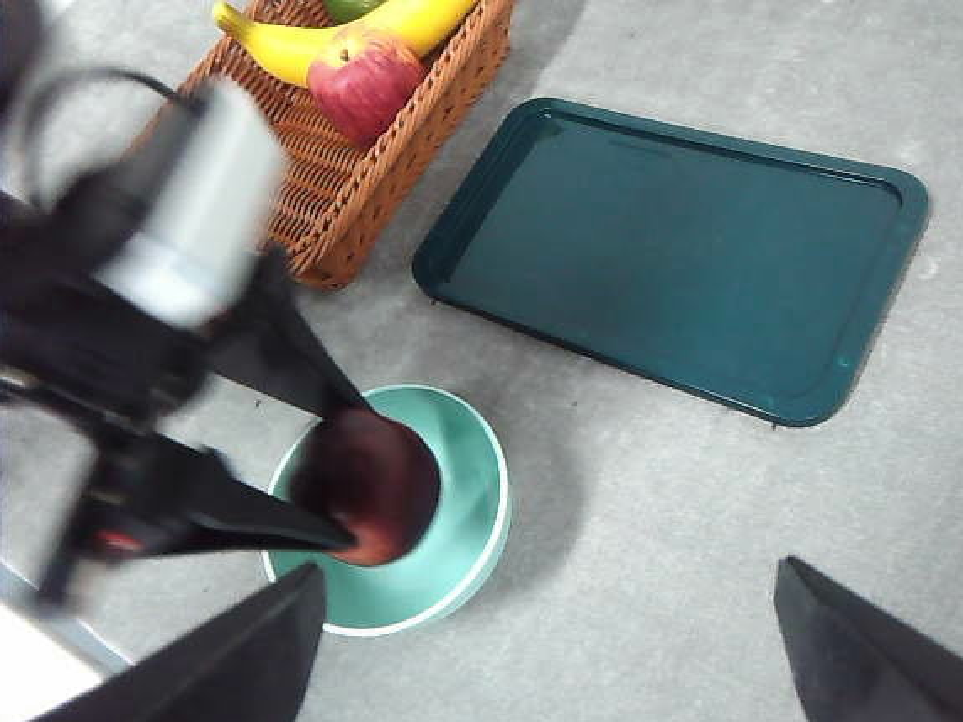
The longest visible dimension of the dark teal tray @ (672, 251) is 11 inches.
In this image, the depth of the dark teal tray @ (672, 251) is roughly 17 inches.
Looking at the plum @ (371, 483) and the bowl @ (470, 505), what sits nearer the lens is the plum.
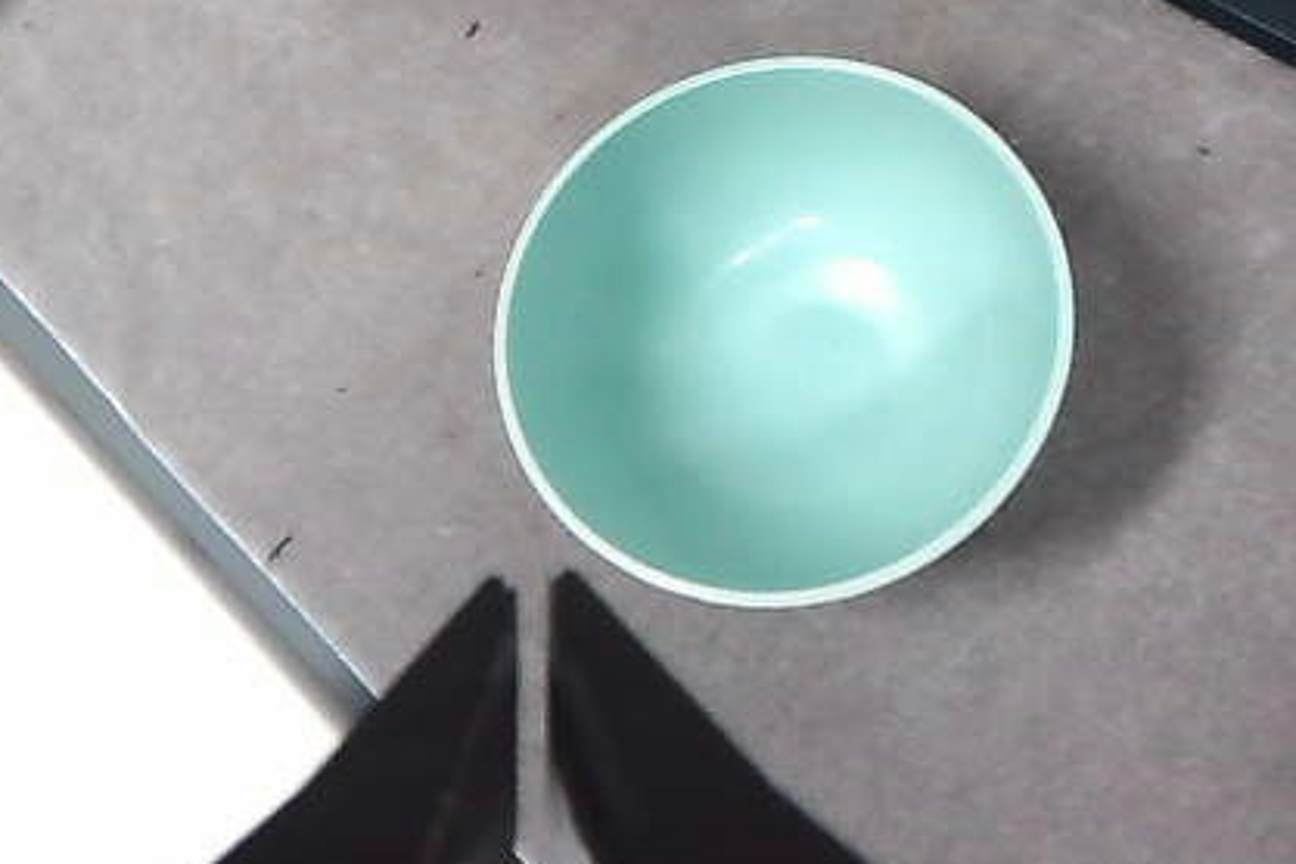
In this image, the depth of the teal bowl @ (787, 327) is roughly 13 inches.
